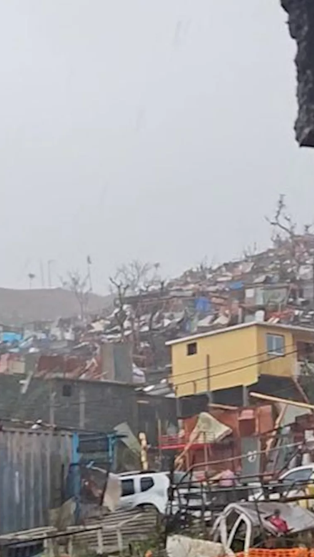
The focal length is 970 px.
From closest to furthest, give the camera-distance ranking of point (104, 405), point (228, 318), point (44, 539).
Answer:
point (44, 539), point (104, 405), point (228, 318)

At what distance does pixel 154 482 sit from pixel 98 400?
934 cm

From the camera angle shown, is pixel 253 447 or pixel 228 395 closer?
pixel 253 447

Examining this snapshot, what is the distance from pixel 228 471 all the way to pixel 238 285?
1831cm

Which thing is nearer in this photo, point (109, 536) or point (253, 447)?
point (109, 536)

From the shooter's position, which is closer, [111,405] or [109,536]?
[109,536]

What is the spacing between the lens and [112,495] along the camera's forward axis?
1854 cm

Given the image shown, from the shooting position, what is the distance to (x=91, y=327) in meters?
41.1

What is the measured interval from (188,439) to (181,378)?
563 cm

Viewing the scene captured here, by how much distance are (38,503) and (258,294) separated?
1798cm

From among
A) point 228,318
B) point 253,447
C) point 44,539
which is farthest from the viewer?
point 228,318

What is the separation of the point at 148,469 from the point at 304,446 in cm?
439

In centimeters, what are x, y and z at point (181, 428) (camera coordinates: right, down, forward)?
(68, 426, 2740)

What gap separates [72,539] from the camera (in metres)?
15.3

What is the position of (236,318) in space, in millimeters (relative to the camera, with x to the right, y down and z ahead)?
(2670, 1352, 32765)

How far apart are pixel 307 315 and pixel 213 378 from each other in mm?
26903

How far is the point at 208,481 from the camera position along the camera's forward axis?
16.9 m

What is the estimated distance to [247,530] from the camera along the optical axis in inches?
453

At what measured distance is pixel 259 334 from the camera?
27.5 metres

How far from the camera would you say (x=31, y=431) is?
17943 millimetres

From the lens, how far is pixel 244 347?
28086mm

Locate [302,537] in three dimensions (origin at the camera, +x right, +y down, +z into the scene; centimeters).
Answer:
(173, 309, 1150)

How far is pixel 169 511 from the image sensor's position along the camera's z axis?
14.1 meters
